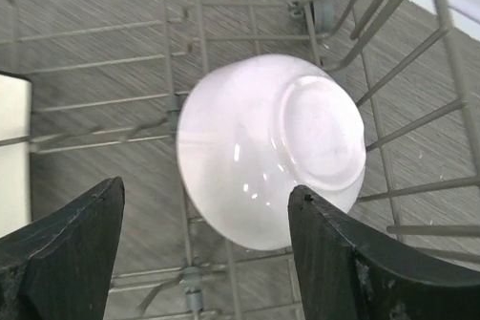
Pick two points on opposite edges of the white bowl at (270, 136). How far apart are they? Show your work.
True size: about 9.5 cm
Edges: (189, 195), (350, 98)
Apparent size = sqrt((350 - 189)^2 + (195 - 98)^2) = 188 px
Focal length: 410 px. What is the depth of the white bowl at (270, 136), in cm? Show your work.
Depth = focal length * true size / apparent size = 410 * 9.5 / 188 = 20.7 cm
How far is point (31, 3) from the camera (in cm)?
32.6
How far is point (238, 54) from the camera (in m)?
0.317
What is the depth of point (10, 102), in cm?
26.2
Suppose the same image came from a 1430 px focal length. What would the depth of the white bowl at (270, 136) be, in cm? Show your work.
Depth = focal length * true size / apparent size = 1430 * 9.5 / 188 = 72.3 cm
